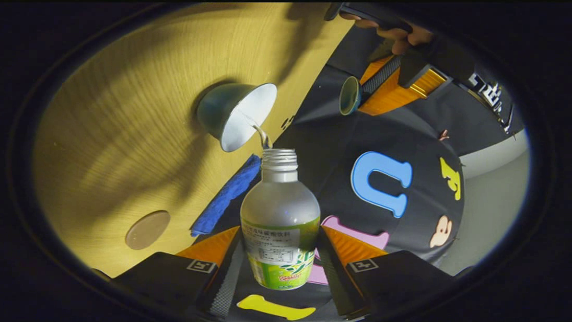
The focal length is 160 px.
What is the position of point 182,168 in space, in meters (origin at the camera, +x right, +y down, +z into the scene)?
(-0.124, 0.007, 0.159)

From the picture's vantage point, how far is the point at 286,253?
9.9cm

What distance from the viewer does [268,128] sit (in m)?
0.433

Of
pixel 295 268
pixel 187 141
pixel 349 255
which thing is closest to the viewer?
pixel 349 255

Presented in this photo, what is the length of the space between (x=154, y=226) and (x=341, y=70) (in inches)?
33.58

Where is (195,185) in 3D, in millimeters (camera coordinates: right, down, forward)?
(-144, 41, 218)

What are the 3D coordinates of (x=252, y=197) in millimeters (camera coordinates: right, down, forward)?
(-24, 30, 111)

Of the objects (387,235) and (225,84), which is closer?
(225,84)

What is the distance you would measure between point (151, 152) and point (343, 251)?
174 mm

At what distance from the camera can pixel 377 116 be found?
1.914 feet

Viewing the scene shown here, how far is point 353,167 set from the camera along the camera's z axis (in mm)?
570

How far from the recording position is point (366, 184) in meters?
0.532

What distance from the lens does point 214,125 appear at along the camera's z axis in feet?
0.372

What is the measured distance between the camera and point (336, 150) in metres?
0.624

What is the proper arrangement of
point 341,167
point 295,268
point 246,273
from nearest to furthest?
point 295,268, point 246,273, point 341,167

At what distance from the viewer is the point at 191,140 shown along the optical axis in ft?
0.484

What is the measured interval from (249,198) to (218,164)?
179mm

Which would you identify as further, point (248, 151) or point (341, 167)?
point (341, 167)

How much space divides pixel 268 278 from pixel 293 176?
0.110m

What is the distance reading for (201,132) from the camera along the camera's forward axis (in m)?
0.157

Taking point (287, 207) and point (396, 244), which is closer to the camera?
point (287, 207)

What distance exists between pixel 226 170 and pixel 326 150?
0.422 m

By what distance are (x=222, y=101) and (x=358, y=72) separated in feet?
2.324
